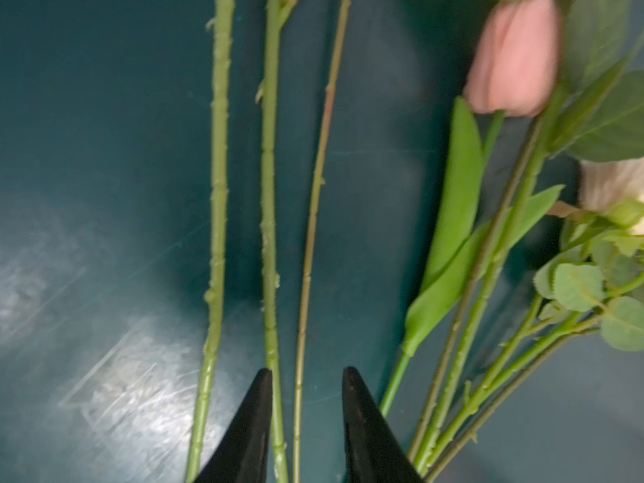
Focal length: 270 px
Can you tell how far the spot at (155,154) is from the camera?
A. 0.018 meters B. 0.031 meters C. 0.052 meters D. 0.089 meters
D.

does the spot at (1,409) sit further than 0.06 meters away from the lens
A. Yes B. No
A.

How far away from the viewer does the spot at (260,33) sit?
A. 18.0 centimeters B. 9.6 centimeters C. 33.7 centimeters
B.

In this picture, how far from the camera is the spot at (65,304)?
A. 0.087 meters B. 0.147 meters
A.

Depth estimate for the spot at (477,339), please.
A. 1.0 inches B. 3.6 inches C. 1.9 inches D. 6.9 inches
D.

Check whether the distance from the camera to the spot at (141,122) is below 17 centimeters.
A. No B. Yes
B.

